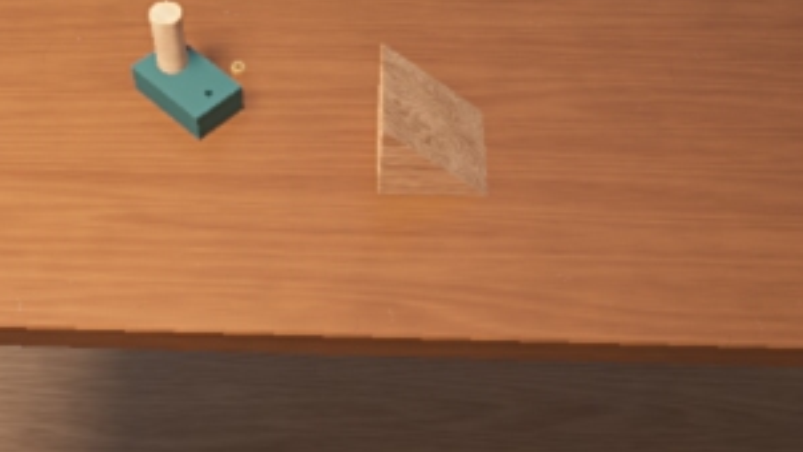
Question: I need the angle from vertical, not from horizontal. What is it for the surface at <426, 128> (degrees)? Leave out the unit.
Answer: 49

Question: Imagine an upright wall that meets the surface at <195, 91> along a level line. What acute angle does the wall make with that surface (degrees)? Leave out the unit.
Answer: 89

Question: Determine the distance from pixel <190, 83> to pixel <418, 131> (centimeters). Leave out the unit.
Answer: 18.3

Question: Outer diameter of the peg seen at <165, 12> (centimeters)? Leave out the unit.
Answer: 2.3

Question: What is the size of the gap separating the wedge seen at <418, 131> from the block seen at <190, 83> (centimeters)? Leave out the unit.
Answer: 10.4

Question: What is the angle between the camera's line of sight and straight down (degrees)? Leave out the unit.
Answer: 36

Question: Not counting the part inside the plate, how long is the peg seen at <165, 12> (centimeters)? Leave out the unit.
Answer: 5.1

